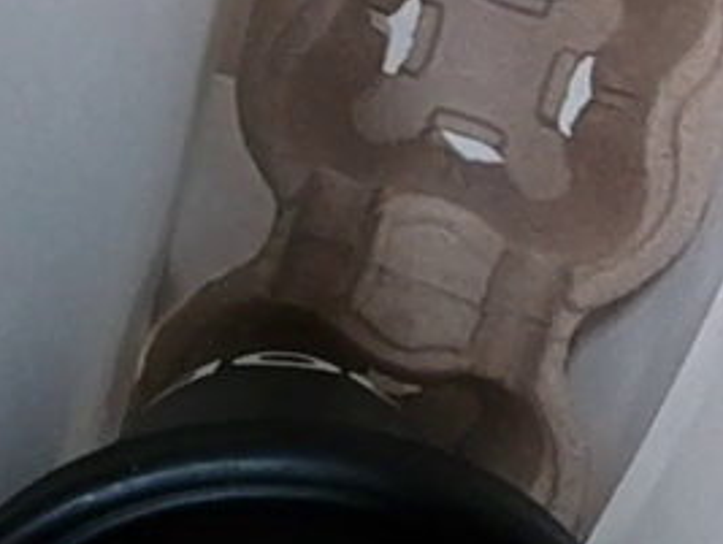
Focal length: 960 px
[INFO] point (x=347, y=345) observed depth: 196 mm.
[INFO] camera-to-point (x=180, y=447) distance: 89 mm.
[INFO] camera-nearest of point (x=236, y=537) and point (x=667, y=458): Point (x=236, y=537).
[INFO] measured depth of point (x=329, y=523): 88 mm.
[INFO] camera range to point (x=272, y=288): 198 mm.
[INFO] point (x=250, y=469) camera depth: 88 mm.
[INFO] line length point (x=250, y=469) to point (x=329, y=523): 9 mm.
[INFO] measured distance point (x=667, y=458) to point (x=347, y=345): 93 mm.
